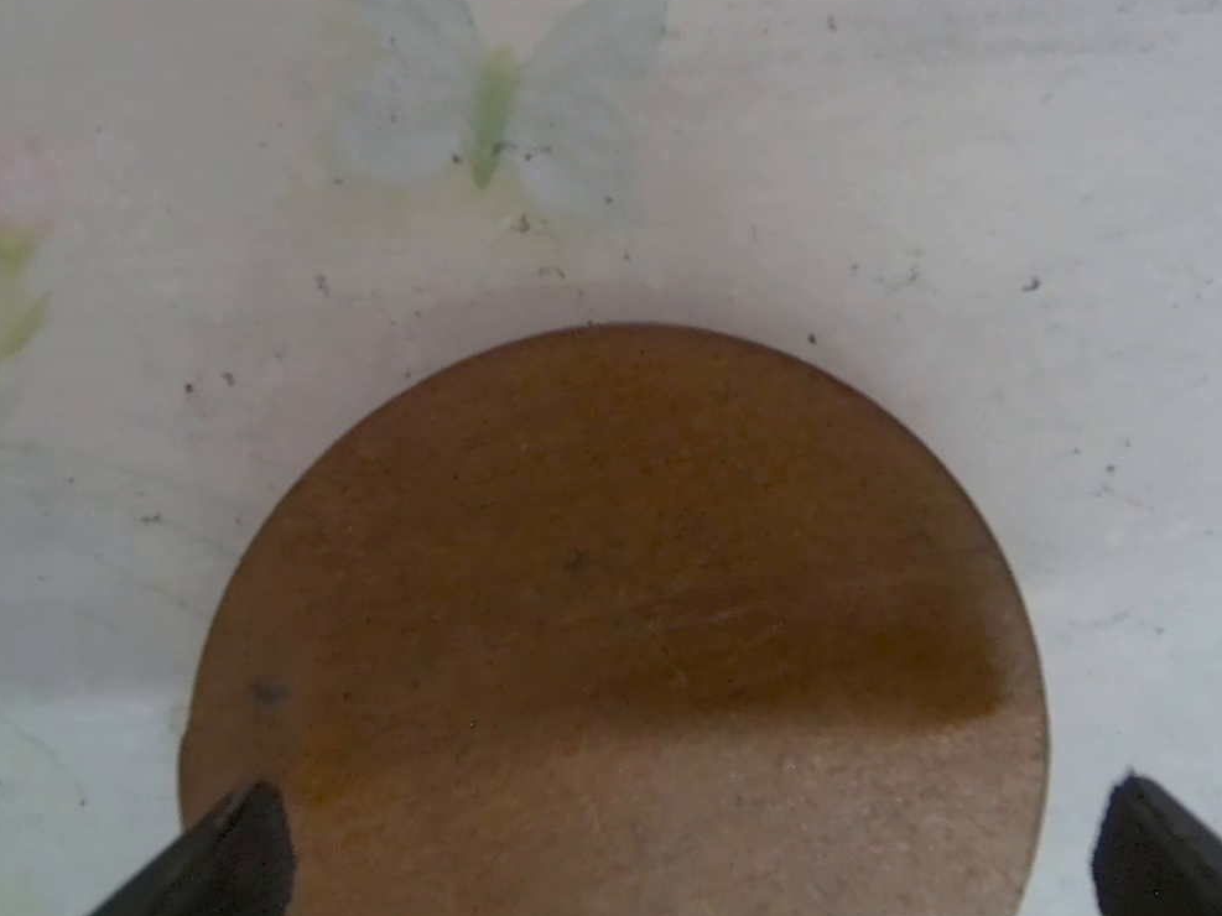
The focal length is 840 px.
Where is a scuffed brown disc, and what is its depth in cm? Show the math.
Position in the image: (624, 678)
Edges: (190, 728), (1045, 728)
Size in the image = 1045 − 190 = 855 px
True size ≈ 10.8 cm
Distance from the camera = focal length × true size / size in the image = 840 × 10.8 / 855 = 10.6 cm
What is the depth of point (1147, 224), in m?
0.12
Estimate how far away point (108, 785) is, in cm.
11.3
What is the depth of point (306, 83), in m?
0.11
